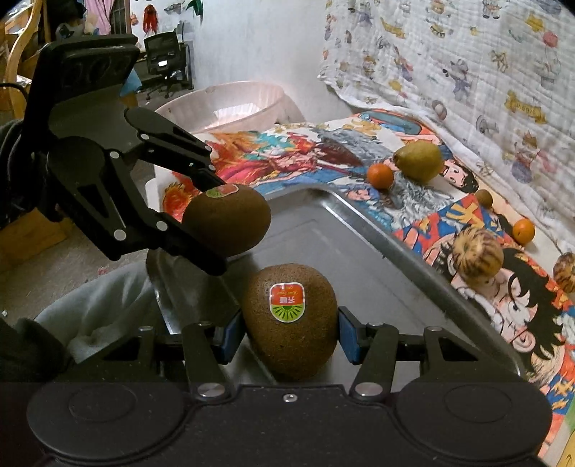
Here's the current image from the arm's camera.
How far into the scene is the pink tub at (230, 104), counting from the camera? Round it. I'd say 109 centimeters.
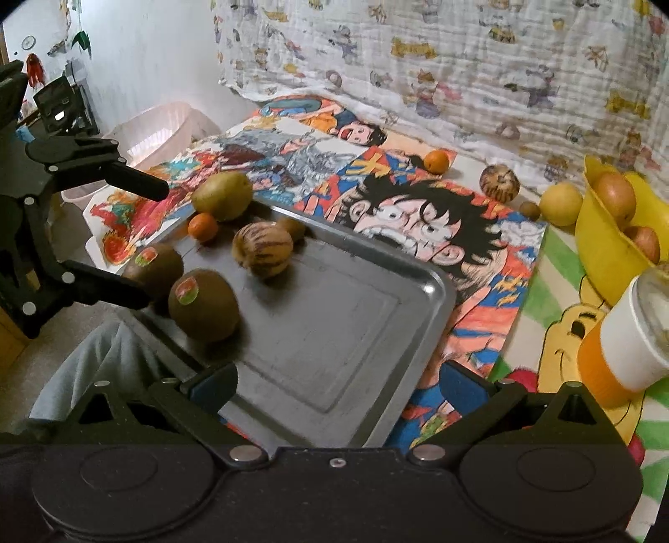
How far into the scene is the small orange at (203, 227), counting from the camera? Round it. I'd say 30 centimeters.
